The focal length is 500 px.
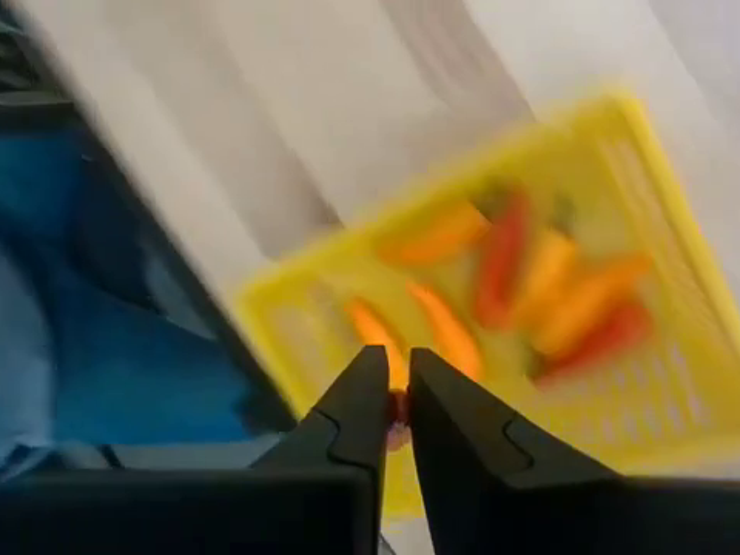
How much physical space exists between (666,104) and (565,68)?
36 mm

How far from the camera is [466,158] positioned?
20.5 centimetres

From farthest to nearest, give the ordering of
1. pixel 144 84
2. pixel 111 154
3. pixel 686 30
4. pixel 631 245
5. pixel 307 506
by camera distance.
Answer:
pixel 111 154 > pixel 144 84 > pixel 631 245 > pixel 686 30 > pixel 307 506

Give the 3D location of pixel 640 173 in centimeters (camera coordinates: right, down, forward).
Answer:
(9.7, -3.7, 18.1)

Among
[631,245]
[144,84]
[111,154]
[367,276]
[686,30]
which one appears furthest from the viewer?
[111,154]

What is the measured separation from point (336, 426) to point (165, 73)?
243 millimetres

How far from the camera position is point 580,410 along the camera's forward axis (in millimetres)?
210

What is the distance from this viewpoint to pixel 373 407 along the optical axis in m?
0.07

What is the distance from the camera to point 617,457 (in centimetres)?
20.7

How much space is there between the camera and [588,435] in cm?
21.0

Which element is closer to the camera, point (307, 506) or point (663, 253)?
point (307, 506)

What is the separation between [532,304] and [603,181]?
0.176 ft

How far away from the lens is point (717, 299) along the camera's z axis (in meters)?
0.18

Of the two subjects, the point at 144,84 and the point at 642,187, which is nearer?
the point at 642,187

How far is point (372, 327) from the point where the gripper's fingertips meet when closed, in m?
0.12

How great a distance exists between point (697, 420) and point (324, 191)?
0.18 meters

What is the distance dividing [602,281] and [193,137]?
205 mm

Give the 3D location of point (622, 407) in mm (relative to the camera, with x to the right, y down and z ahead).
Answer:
(102, 53, 203)

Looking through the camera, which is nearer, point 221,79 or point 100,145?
point 221,79

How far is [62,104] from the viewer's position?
263mm

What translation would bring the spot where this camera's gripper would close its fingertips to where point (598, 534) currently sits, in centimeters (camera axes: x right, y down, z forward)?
(1.1, 0.2, -6.9)

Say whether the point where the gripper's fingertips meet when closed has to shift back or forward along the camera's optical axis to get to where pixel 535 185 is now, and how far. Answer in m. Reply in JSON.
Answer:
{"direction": "forward", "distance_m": 0.086}

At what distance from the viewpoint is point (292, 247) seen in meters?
0.25

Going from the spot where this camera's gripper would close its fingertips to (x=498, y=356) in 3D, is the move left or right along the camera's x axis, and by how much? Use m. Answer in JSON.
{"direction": "right", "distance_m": 0.048}

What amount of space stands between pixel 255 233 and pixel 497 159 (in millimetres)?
128

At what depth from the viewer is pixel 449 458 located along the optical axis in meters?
0.08

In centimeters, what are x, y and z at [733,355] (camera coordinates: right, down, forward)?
(13.3, 2.9, 18.5)
